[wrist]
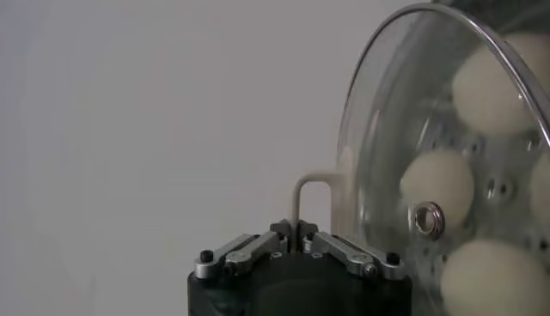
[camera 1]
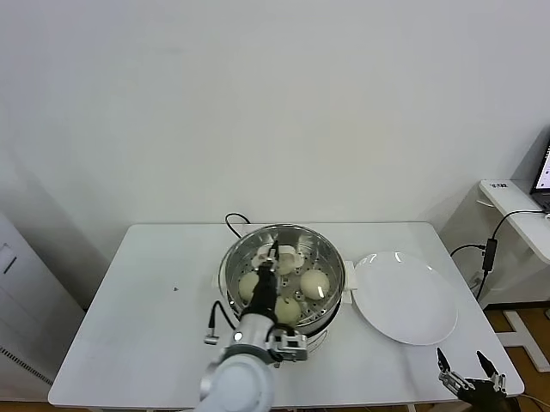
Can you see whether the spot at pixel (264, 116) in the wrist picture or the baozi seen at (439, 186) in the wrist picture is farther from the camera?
It would be the spot at pixel (264, 116) in the wrist picture.

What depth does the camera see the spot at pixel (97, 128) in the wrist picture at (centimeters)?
52.7cm.

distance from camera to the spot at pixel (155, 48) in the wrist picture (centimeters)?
Maybe 55.8cm.

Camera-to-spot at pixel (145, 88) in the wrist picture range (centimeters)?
The camera is 54.7cm from the spot at pixel (145, 88) in the wrist picture.

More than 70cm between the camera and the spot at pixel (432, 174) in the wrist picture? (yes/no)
no

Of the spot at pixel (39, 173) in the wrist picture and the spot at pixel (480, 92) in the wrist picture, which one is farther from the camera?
The spot at pixel (39, 173) in the wrist picture, it's more distant.

